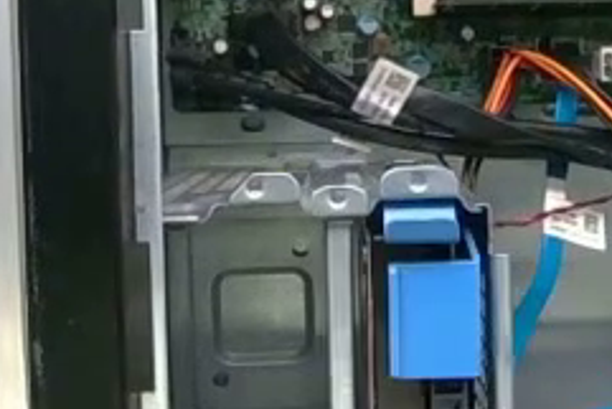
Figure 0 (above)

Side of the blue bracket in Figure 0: right.
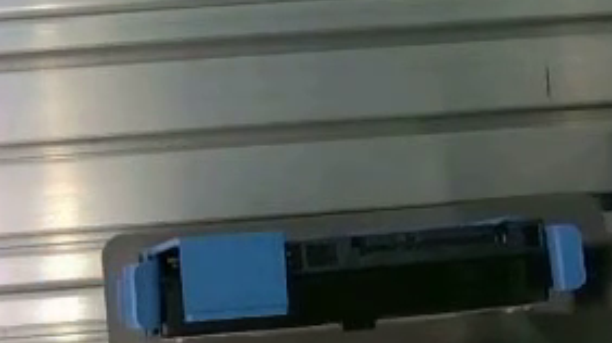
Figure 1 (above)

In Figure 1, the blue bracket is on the left.
